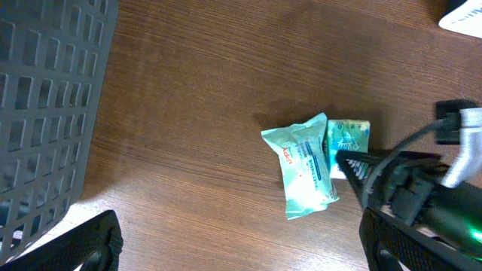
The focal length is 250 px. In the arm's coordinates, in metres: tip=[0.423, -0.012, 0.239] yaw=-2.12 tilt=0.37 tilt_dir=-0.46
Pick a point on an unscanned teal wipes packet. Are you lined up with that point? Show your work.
Unscanned teal wipes packet: at (295, 141)
Spot straight below the gripper: (247, 144)
Offset right in the image: about 0.061 m
Offset up in the image: about 0.009 m
Image right, in the arm's axes = (cos(yaw), sin(yaw)) = (cos(-2.12), sin(-2.12)) = (-0.522, -0.853)
Image up, in the arm's axes = (-sin(yaw), cos(yaw)) = (0.853, -0.522)
Move = offset right * image right + offset up * image up = 0.061 * (-0.522, -0.853) + 0.009 * (0.853, -0.522) = (-0.024, -0.057) m
Goal = tip + move = (0.423, -0.012) + (-0.024, -0.057) = (0.399, -0.069) m
Length of the move = sqrt((-0.024)^2 + (-0.057)^2) = 0.062 m
Lined up (within 0.02 m)? 0.062 >= 0.02, so no
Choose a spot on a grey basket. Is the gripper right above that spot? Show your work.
Grey basket: at (56, 31)
Spot straight below the gripper: (247, 144)
Offset right in the image: about -0.174 m
Offset up in the image: about 0.116 m
Image right, in the arm's axes = (cos(yaw), sin(yaw)) = (cos(-2.12), sin(-2.12)) = (-0.522, -0.853)
Image up, in the arm's axes = (-sin(yaw), cos(yaw)) = (0.853, -0.522)
Move = offset right * image right + offset up * image up = -0.174 * (-0.522, -0.853) + 0.116 * (0.853, -0.522) = (0.190, 0.088) m
Goal = tip + move = (0.423, -0.012) + (0.190, 0.088) = (0.613, 0.076) m
Length of the move = sqrt(0.190^2 + 0.088^2) = 0.209 m
Lined up (within 0.02 m)? 0.209 >= 0.02, so no
